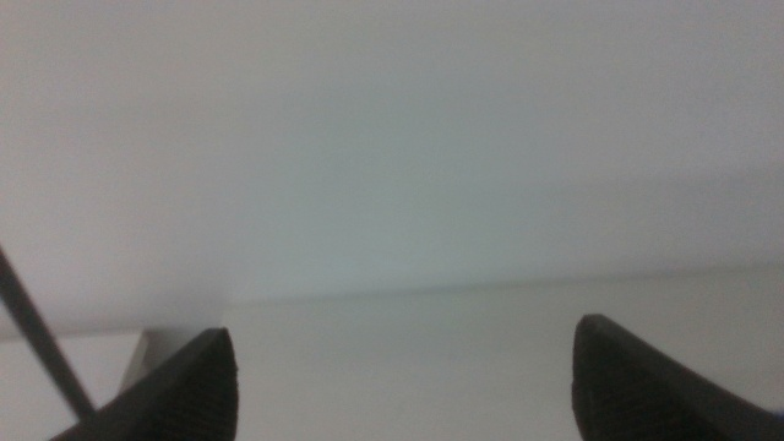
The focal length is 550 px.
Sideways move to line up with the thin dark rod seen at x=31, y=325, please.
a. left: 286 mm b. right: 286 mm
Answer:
a. left: 286 mm
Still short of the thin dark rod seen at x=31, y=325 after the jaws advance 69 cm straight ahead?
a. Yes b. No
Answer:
b. No
